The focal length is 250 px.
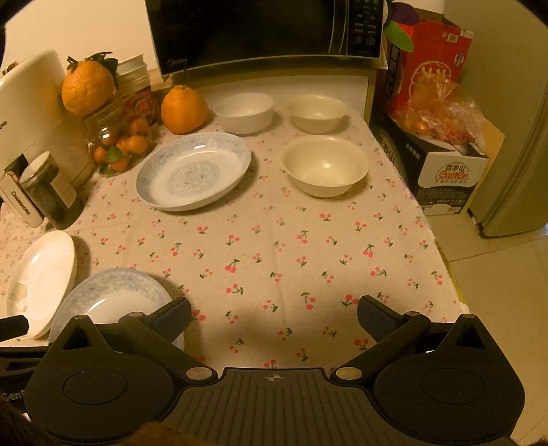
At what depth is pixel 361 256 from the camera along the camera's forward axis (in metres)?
0.27

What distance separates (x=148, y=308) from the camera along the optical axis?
23.5 cm

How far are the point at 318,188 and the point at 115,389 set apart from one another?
28.0 cm

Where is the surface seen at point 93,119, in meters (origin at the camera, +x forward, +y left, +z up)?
(0.316, 0.302, 0.196)

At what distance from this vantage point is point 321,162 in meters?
0.36

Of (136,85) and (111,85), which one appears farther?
(136,85)

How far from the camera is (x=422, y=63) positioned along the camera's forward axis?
47.6cm

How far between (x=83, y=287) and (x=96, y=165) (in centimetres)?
27.6

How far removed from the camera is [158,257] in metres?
0.28

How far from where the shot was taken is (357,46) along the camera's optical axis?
1.237 ft

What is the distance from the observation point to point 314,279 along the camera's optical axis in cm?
25.8

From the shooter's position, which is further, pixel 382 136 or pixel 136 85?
pixel 382 136

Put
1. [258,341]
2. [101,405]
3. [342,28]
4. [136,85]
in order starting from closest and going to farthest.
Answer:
1. [101,405]
2. [258,341]
3. [342,28]
4. [136,85]

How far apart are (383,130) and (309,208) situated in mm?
566

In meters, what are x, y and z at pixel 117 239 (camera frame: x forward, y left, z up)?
(0.303, 0.214, -0.002)

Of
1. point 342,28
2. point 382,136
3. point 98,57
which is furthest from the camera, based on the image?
point 382,136

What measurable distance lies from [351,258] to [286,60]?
17.73 inches

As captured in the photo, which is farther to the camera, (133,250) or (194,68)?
(194,68)

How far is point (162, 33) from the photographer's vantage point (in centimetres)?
32.2

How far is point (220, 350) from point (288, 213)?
0.18 metres

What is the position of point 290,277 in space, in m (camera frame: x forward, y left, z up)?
(0.262, -0.017, -0.041)

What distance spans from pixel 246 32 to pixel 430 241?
0.45 m

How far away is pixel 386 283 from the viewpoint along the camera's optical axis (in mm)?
249
